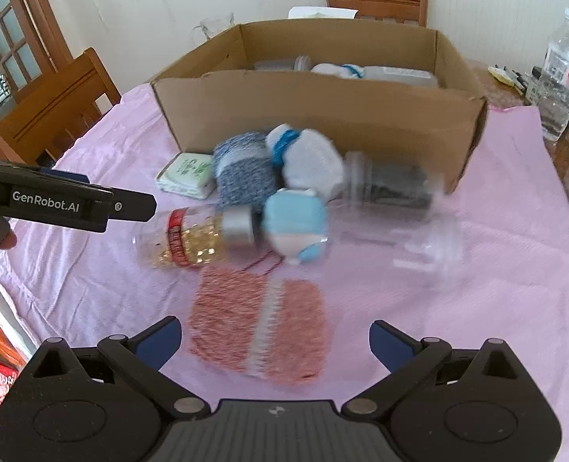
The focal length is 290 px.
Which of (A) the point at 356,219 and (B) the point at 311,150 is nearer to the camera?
(B) the point at 311,150

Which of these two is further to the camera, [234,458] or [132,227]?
[132,227]

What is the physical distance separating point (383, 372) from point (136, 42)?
1.835m

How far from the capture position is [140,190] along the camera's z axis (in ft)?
0.988

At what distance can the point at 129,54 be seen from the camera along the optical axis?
1330 millimetres

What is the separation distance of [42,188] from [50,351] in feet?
0.222

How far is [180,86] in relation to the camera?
0.757 ft

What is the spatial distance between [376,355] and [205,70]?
0.347 metres

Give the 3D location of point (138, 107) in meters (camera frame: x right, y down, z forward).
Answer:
(-0.263, -0.231, 0.452)

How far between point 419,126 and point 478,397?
197 mm

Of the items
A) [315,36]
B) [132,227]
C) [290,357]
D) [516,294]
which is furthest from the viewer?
[315,36]

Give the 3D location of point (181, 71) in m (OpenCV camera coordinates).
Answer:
(-0.110, -0.177, 0.272)

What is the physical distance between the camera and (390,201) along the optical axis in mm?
202

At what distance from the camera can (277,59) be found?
1.275 feet

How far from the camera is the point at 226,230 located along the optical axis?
0.196 meters

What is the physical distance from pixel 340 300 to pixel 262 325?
6.5 cm

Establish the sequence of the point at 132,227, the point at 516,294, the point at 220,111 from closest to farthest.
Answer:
the point at 516,294, the point at 220,111, the point at 132,227

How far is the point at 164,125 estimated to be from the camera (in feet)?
1.263

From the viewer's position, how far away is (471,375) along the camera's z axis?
0.195ft

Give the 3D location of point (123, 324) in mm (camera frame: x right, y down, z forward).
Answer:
(-130, 73, 202)

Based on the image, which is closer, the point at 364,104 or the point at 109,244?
the point at 364,104

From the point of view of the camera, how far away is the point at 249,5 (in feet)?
3.240
